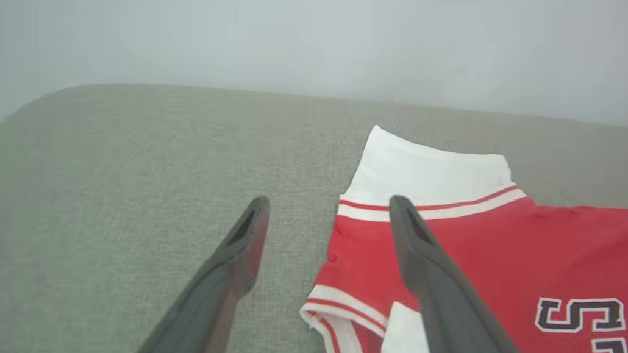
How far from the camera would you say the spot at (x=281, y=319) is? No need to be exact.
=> Seen from the camera, the spot at (x=281, y=319) lies at a depth of 17 centimetres.
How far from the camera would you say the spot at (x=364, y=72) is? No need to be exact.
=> Seen from the camera, the spot at (x=364, y=72) lies at a depth of 53 centimetres.
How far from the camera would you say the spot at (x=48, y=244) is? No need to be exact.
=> Seen from the camera, the spot at (x=48, y=244) lies at a depth of 20 centimetres.
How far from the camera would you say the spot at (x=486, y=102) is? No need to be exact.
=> Seen from the camera, the spot at (x=486, y=102) lies at a depth of 56 centimetres.
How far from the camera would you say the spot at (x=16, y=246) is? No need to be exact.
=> Seen from the camera, the spot at (x=16, y=246) lies at a depth of 20 centimetres.
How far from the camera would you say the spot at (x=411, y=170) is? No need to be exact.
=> Seen from the camera, the spot at (x=411, y=170) lies at a depth of 27 centimetres.
